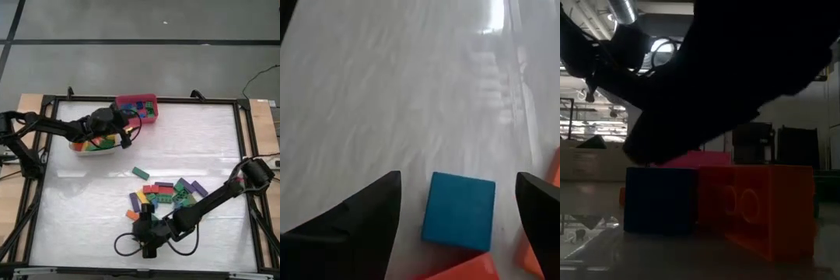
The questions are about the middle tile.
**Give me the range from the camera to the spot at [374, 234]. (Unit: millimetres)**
64 mm.

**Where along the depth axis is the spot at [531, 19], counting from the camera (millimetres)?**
187 mm.

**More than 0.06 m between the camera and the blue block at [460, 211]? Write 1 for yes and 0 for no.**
1

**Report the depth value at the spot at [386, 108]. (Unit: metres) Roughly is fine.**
0.16 m.

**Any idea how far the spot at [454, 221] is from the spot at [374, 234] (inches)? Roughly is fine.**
2 in.

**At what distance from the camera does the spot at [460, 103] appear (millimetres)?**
163 mm.

